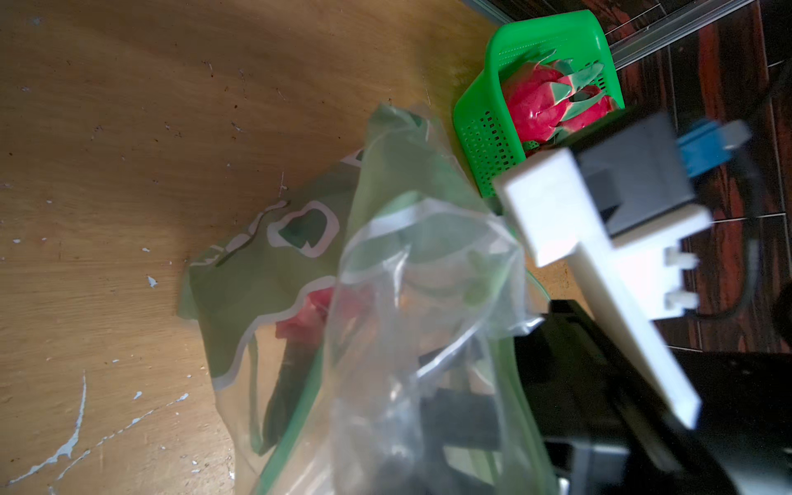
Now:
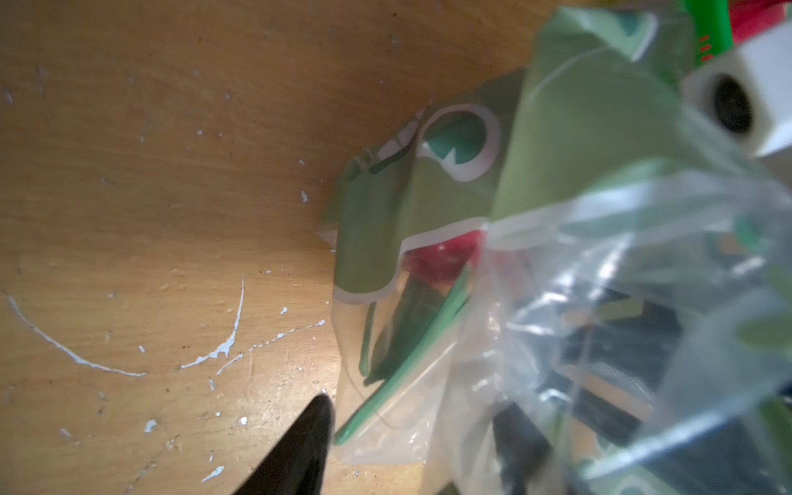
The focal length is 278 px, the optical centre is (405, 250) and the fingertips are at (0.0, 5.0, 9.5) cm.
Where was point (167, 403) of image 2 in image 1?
out of view
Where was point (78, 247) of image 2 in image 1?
out of view
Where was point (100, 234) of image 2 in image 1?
out of view
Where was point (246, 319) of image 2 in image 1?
[92, 414]
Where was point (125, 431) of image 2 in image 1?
out of view
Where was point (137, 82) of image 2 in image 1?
out of view
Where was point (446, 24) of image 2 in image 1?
[290, 108]
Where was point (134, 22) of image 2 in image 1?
out of view
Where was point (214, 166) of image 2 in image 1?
[37, 270]
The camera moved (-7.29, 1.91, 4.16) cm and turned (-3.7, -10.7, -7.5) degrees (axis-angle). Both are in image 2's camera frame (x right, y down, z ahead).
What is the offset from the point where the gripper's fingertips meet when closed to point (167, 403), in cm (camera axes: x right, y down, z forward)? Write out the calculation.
In image 1: out of view, so can't triangulate
Depth ≈ 16.0 cm
Right of the camera ≈ -13.8 cm
Down from the camera ≈ 8.3 cm
Offset = (right, down, depth) − fingertips = (-13.8, 8.3, 16.0) − (0.0, 5.0, 9.5) = (-13.8, 3.3, 6.5) cm
Between the fingers? no
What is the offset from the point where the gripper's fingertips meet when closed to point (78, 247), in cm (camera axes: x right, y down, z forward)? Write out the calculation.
In image 1: out of view, so can't triangulate
Depth ≈ 14.2 cm
Right of the camera = (x − centre x) × depth / focal length = (78 − 405) × 14.2 / 278 = -16.7 cm
Down from the camera = (y − centre y) × depth / focal length = (247 − 250) × 14.2 / 278 = -0.2 cm
Offset = (right, down, depth) − fingertips = (-16.7, -0.2, 14.2) − (0.0, 5.0, 9.5) = (-16.7, -5.2, 4.7) cm
Between the fingers? no
